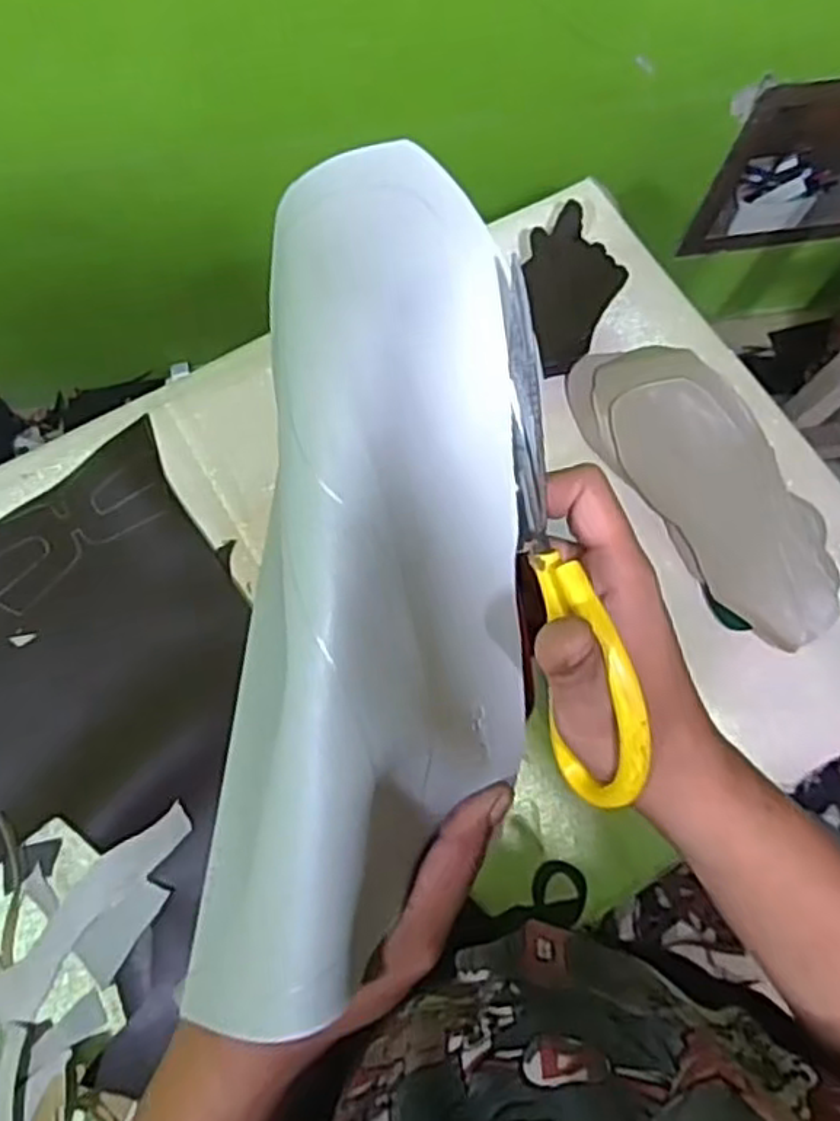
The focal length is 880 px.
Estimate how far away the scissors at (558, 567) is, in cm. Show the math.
Edge pixels: (499, 259), (646, 784)
Real size parallel to the image plane ≈ 20.5 cm
Size in the image = √((646 - 499)² + (784 - 259)²) = 545 px
Distance = focal length × real size / size in the image = 880 × 20.5 / 545 = 33.1 cm
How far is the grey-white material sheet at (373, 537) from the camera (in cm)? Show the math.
Edge pixels: (402, 138), (294, 1043)
Real size parallel to the image plane ≈ 33.8 cm
Size in the image = √((402 - 294)² + (1043 - 138)²) = 911 px
Distance = focal length × real size / size in the image = 880 × 33.8 / 911 = 32.6 cm
